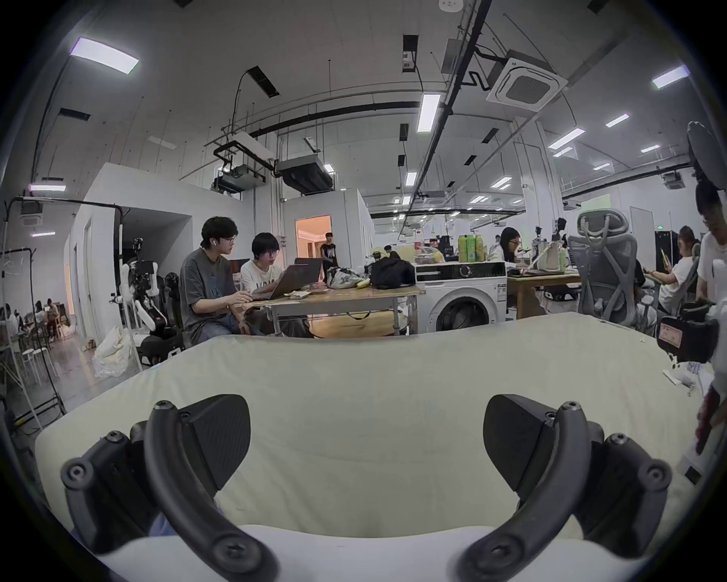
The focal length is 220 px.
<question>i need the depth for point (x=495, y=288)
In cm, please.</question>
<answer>114.1 centimeters</answer>
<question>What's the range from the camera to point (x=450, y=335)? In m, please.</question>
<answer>0.832 meters</answer>
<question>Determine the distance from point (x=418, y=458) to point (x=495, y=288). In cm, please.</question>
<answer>115.2 centimeters</answer>
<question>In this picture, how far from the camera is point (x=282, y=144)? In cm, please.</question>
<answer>518.8 centimeters</answer>
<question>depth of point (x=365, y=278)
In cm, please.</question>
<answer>132.6 centimeters</answer>
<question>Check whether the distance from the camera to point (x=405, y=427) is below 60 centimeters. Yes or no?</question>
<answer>yes</answer>
